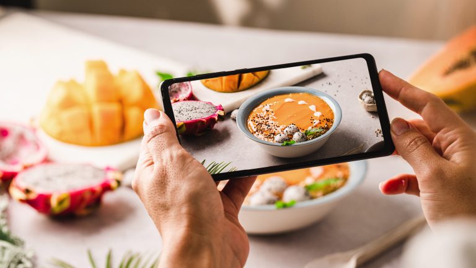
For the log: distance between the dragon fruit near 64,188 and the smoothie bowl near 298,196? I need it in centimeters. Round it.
24

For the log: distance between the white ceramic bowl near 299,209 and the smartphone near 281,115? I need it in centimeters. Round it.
11

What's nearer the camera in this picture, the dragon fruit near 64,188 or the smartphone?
smartphone

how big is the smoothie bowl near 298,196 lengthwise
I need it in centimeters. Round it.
13

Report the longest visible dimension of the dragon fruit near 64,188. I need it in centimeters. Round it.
11

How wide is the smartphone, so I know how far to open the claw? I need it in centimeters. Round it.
9

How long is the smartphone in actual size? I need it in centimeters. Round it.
17

